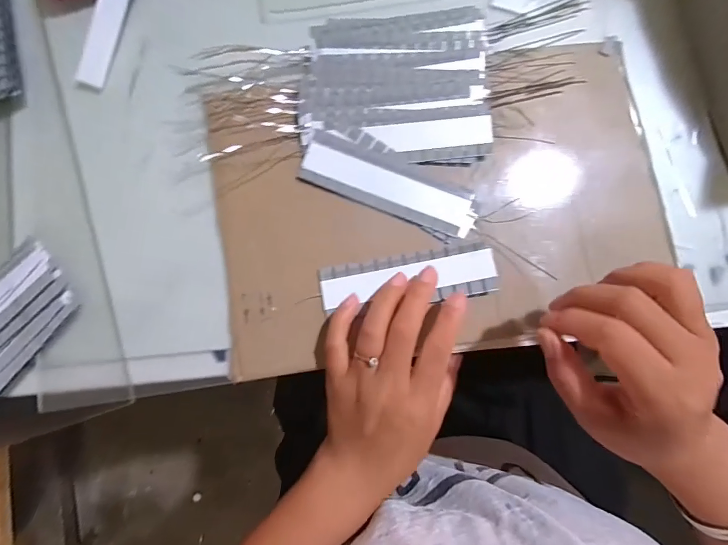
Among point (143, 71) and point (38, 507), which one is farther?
point (38, 507)

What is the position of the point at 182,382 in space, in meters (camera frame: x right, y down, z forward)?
(-0.132, 0.080, 0.292)

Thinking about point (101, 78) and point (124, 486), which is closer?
point (101, 78)

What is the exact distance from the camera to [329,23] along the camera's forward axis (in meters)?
0.30

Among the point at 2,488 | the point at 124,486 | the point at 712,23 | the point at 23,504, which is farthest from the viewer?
the point at 124,486

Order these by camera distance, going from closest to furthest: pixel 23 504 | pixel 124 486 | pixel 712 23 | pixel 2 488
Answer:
pixel 712 23 < pixel 2 488 < pixel 23 504 < pixel 124 486

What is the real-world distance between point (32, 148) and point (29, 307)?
127 millimetres

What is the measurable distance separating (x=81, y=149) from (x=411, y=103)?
0.26 metres

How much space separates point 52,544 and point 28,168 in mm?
1092

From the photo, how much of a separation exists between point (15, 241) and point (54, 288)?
0.06m

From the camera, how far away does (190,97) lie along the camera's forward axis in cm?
31.6

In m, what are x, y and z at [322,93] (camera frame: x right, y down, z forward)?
(-0.031, -0.138, 0.294)

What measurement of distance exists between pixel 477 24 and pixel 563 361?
0.26m

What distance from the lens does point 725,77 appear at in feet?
0.93

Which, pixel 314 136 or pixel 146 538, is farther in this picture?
pixel 146 538

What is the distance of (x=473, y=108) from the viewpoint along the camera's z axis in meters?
0.29

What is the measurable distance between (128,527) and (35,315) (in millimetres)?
987

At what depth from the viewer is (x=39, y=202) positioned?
0.30 m

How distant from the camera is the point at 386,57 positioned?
0.30 metres

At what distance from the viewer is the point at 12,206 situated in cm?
30.0

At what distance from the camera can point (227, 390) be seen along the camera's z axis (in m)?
1.09

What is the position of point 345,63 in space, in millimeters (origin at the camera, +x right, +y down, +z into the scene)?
(-14, -164, 298)

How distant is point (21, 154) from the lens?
1.010ft
